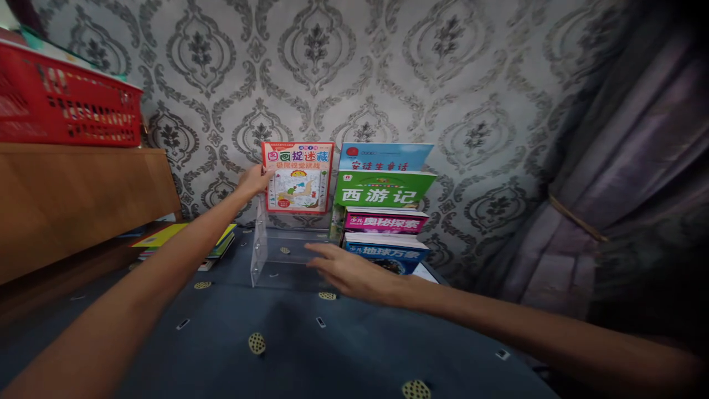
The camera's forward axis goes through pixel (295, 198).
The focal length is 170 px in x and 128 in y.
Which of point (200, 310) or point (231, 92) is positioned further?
point (231, 92)

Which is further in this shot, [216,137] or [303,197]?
[216,137]

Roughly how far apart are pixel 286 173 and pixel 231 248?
40.2 centimetres

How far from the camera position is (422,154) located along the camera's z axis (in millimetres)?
342

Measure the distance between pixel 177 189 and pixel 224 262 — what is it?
0.48 metres

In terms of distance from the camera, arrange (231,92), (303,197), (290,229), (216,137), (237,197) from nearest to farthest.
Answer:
(237,197) < (303,197) < (231,92) < (216,137) < (290,229)

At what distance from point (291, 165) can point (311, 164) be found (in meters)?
0.05

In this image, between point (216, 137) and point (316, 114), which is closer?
point (316, 114)

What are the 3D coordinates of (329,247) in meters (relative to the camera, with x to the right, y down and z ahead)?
(0.057, 0.109, 0.295)

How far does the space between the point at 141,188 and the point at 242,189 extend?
49.2 centimetres

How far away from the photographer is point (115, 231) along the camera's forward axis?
536 millimetres

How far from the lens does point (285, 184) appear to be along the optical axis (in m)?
0.45

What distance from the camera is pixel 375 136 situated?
581mm

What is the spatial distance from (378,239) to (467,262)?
2.695 feet

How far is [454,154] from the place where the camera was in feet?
1.96

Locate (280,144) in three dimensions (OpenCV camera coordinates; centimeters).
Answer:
(-3.4, -16.9, 40.5)

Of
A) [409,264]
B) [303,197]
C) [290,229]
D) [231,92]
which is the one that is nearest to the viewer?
[409,264]

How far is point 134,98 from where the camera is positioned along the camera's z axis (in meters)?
0.47

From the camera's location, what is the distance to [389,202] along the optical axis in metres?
0.37

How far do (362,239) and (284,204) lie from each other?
221 millimetres

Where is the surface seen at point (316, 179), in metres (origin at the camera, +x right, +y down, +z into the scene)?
(0.051, -0.065, 0.433)

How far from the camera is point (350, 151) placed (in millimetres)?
351

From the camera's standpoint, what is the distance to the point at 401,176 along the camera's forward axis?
325mm
